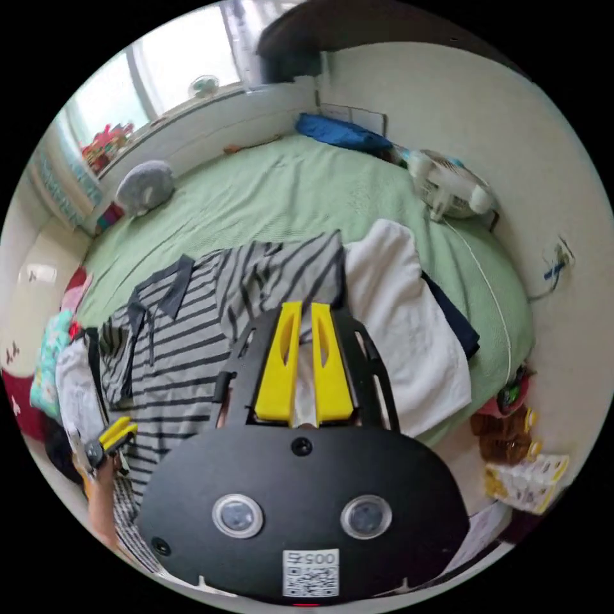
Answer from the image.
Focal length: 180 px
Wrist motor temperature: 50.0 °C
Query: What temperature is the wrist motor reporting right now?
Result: The wrist motor is reporting 50.0 °C.
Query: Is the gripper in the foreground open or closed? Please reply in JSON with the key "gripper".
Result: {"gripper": "slightly open"}
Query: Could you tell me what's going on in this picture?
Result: A gripper with yellow fingers is held over a bed with a green cover, where a striped shirt and other clothes are laid out near a window.
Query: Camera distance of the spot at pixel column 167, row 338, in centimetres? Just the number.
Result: 31.7
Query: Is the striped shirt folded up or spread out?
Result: The striped shirt is spread out.
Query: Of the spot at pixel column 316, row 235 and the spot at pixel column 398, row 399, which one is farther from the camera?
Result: spot at pixel column 316, row 235
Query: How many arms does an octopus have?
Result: Eight arms
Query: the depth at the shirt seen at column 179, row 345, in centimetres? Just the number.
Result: 30.4
